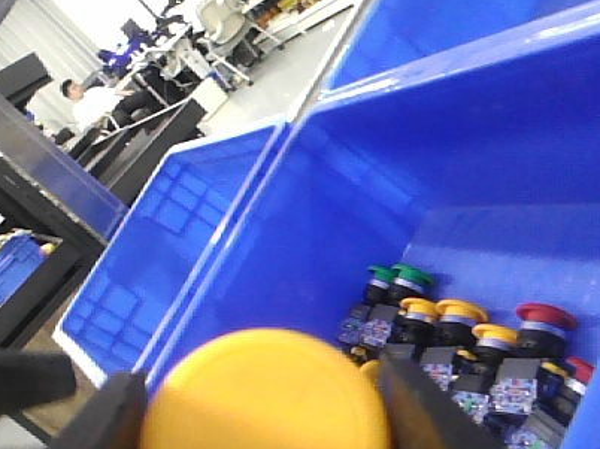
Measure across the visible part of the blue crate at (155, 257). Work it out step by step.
True span ≈ 31.4 cm
Opposite edges: (85, 372), (234, 136)
Span in the image = sqrt((234 - 85)^2 + (372 - 136)^2) = 279 px
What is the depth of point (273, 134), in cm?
71.7
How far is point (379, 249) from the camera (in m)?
0.698
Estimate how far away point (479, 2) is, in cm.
74.3
